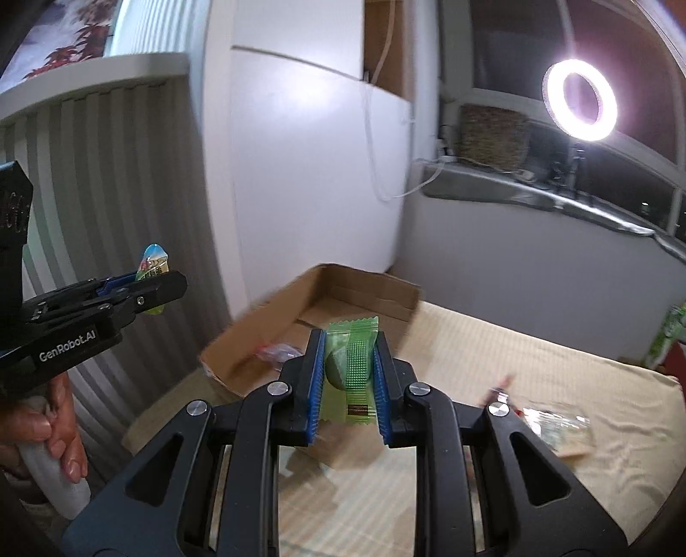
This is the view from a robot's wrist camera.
The scene depth at the surface at (570, 296) is 578 mm.
Of the two, the surface at (525, 173) and the surface at (278, 126), the farther is the surface at (525, 173).
Measured from the camera, the closer of the surface at (239, 346) and the surface at (505, 119) is the surface at (239, 346).
Looking at the surface at (455, 289) and the surface at (540, 257), what sits nearer the lens is the surface at (540, 257).
